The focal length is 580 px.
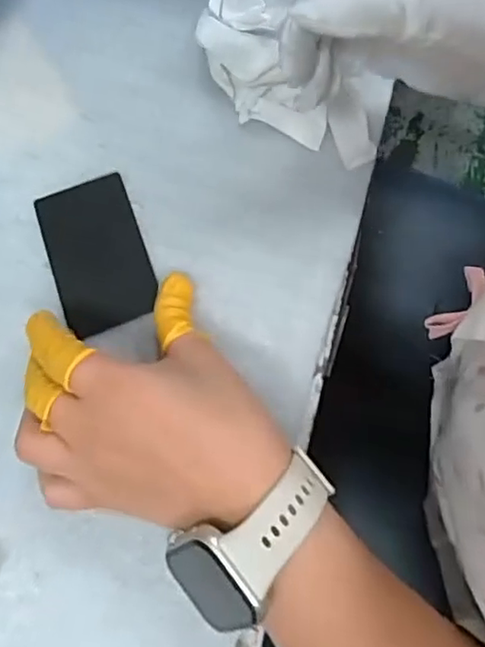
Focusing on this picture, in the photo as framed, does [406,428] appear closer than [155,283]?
No

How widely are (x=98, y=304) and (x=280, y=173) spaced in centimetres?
12.8

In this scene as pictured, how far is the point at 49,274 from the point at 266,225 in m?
0.125

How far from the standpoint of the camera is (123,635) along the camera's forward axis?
1.017 feet

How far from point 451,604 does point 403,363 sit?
0.163m

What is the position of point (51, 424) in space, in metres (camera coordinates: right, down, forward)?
(-0.085, 0.039, 0.274)

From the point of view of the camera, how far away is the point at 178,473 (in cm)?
26.1

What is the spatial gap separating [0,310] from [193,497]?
5.68 inches

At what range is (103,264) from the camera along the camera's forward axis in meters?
0.327

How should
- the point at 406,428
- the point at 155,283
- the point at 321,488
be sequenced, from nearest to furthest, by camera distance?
the point at 321,488 < the point at 155,283 < the point at 406,428

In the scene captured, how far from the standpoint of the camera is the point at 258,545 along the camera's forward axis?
25.7 centimetres

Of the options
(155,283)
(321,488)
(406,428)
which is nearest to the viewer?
(321,488)

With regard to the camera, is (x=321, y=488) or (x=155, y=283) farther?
(x=155, y=283)

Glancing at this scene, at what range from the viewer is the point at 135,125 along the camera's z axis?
339 millimetres

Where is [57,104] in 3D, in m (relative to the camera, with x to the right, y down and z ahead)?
(-0.117, -0.136, 0.336)

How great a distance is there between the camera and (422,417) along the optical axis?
0.504 meters

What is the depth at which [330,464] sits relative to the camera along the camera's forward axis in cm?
50.4

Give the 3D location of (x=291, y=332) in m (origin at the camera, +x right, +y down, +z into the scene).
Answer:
(0.024, 0.000, 0.331)

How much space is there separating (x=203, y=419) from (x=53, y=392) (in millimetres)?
69

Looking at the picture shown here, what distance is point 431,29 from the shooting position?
0.765ft

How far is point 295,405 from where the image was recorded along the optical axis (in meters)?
0.329

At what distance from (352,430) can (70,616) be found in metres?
0.265
